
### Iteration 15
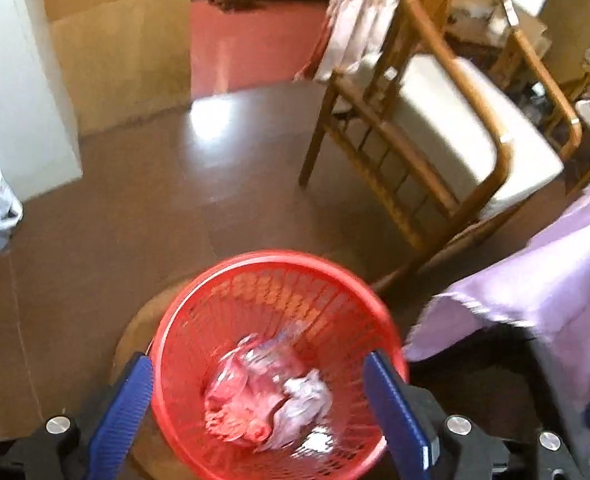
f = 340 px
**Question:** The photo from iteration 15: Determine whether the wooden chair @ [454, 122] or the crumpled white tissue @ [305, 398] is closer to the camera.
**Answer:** the crumpled white tissue


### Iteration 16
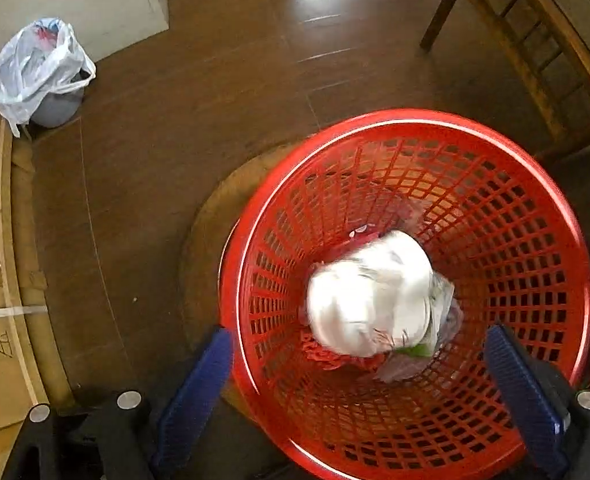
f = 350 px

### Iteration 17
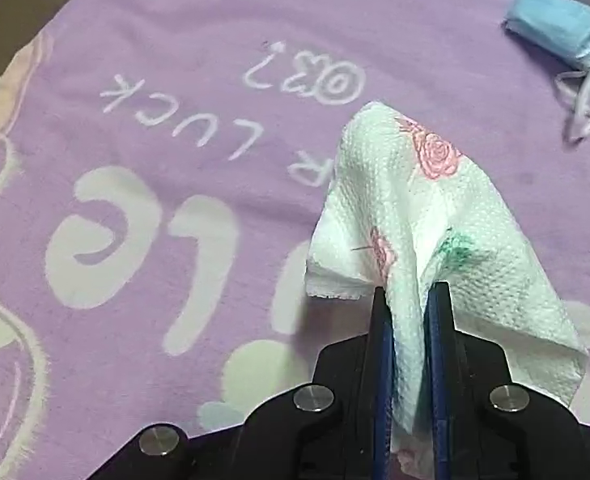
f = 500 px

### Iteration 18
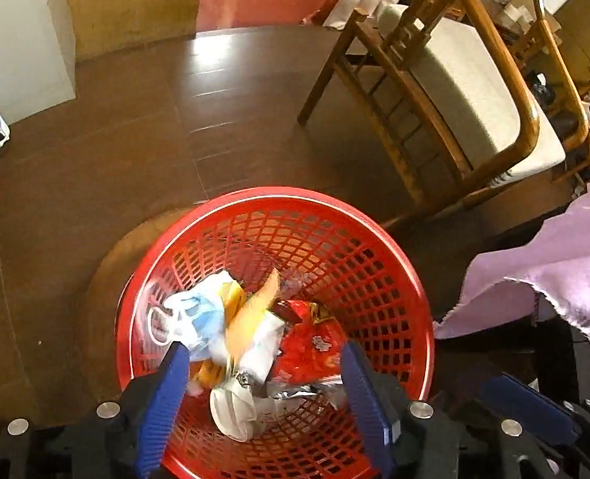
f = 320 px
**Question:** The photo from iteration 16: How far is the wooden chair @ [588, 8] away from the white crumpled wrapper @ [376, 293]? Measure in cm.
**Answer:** 56.4 centimeters

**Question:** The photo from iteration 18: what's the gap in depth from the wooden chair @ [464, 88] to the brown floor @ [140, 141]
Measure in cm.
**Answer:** 30.6 centimeters

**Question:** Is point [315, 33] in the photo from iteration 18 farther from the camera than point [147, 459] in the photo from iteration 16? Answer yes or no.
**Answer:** yes

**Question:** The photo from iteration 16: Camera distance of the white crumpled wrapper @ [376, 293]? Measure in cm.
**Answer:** 24.0 centimeters

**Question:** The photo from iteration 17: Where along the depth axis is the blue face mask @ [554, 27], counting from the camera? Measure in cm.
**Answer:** 22.3 centimeters

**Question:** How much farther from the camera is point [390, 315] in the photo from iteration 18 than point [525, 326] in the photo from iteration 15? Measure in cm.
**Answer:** 6.1 centimeters

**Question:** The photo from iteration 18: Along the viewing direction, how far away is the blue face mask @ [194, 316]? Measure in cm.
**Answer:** 22.9 centimeters

